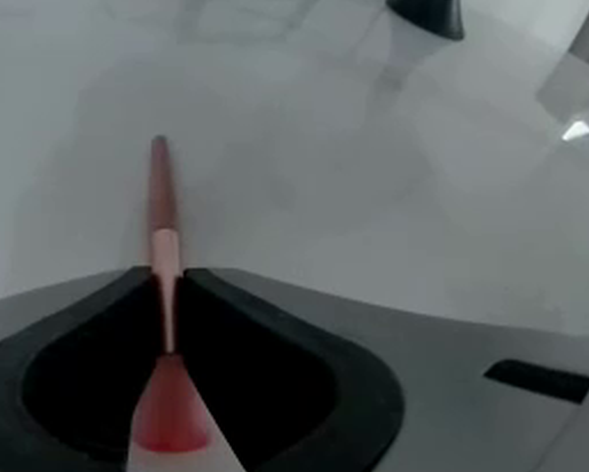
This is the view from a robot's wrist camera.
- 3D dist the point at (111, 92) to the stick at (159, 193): 0.07 m
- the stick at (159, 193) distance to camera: 0.13 m
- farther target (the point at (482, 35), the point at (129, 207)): the point at (482, 35)
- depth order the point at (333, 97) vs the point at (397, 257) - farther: the point at (333, 97)
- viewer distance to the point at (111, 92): 0.15 m
